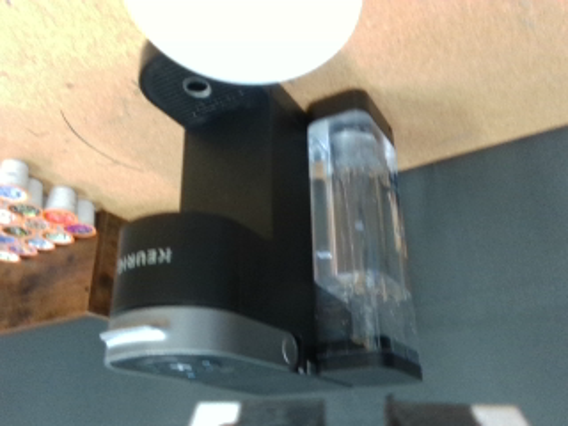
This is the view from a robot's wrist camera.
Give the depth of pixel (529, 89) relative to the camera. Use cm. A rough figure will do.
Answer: 63 cm.
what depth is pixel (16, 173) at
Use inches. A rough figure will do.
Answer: 29 in.
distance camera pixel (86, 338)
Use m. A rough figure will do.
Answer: 1.00 m.
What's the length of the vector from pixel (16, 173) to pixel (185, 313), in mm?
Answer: 460 mm.
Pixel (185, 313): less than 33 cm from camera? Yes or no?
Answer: No.
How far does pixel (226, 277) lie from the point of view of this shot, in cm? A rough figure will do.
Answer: 44 cm.
